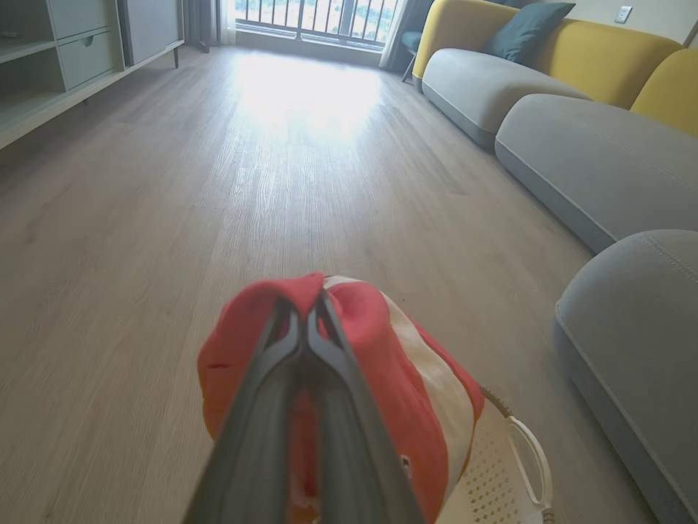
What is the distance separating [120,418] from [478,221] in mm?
1174

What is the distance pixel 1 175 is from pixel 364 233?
3.715 ft

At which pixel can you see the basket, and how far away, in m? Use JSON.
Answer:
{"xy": [505, 473], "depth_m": 0.501}

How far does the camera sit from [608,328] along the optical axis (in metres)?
0.649

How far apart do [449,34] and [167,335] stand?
281.4 cm

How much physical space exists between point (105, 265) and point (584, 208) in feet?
4.714

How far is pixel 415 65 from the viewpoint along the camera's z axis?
2.791 meters

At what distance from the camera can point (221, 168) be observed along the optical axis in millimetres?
1236

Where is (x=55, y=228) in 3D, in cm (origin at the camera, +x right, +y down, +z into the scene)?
(-75.4, -8.4, 82.8)

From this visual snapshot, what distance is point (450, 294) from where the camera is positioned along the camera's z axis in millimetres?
942

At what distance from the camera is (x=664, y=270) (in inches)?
23.13

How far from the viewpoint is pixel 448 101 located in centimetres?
218.7

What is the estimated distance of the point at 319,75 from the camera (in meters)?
2.661

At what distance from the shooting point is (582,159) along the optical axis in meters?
1.261

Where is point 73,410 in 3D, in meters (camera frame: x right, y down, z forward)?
(-0.441, 0.240, 0.526)

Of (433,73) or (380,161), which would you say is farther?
(433,73)

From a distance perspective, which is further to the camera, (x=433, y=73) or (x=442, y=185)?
(x=433, y=73)

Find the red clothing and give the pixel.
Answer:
[382, 350]
